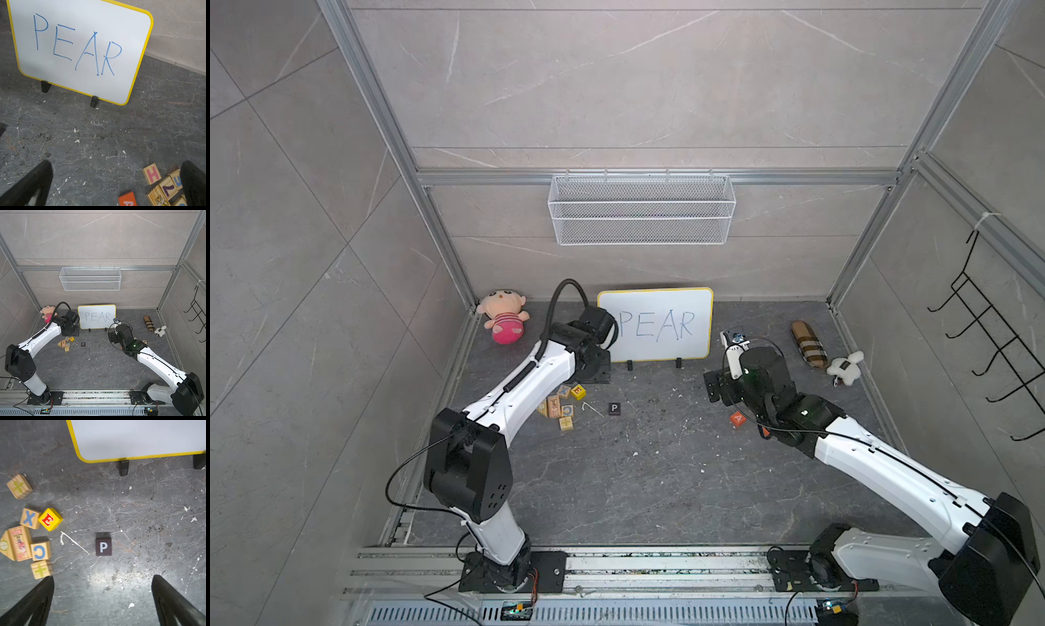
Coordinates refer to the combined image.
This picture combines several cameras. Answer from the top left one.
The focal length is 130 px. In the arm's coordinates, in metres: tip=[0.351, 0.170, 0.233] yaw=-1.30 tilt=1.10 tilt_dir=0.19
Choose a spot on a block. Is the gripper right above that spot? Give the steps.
Block: at (127, 201)
Where the gripper would land: (101, 184)
Offset right in the picture ≈ 0.052 m
Offset up in the picture ≈ -0.026 m
Picture right, in the arm's axes = (cos(yaw), sin(yaw)) = (cos(-1.30), sin(-1.30)) = (0.267, -0.964)
Picture up, in the arm's axes = (-sin(yaw), cos(yaw)) = (0.964, 0.267)
Move = offset right × picture right + offset up × picture up = 0.052 × (0.267, -0.964) + (-0.026) × (0.964, 0.267) = (-0.011, -0.057) m
Target = tip + move = (0.351, 0.170) + (-0.011, -0.057) = (0.340, 0.113) m
Length of the move = √((-0.011)² + (-0.057)²) = 0.058 m
Lined up (within 0.02 m)? 0.058 ≥ 0.02, so no
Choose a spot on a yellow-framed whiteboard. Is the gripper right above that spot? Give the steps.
Yellow-framed whiteboard: at (79, 39)
Where the gripper would land: (101, 184)
Offset right in the picture ≈ -0.078 m
Offset up in the picture ≈ 0.236 m
Picture right, in the arm's axes = (cos(yaw), sin(yaw)) = (cos(-1.30), sin(-1.30)) = (0.267, -0.964)
Picture up, in the arm's axes = (-sin(yaw), cos(yaw)) = (0.964, 0.267)
Move = offset right × picture right + offset up × picture up = -0.078 × (0.267, -0.964) + 0.236 × (0.964, 0.267) = (0.207, 0.138) m
Target = tip + move = (0.351, 0.170) + (0.207, 0.138) = (0.558, 0.308) m
Length of the move = √(0.207² + 0.138²) = 0.249 m
Lined up (within 0.02 m)? 0.249 ≥ 0.02, so no
